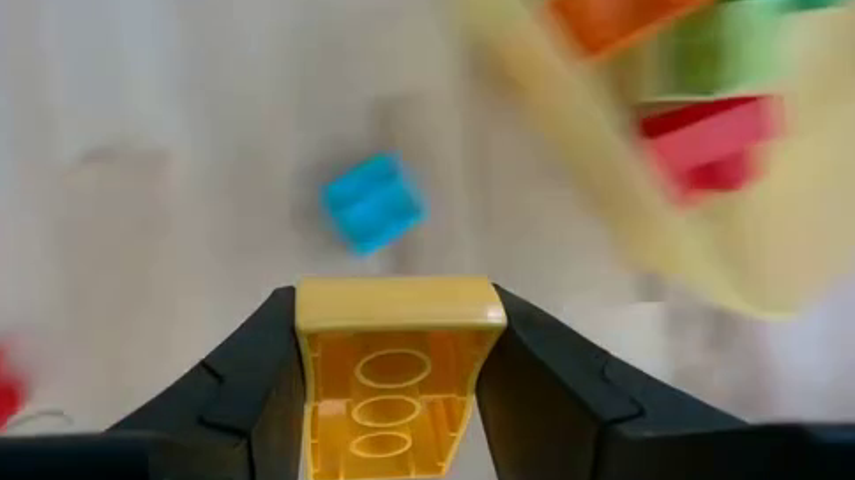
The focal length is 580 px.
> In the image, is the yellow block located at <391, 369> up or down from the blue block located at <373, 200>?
down
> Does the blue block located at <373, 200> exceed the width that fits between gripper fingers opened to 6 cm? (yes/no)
no
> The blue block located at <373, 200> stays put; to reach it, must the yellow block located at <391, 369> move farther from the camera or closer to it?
farther
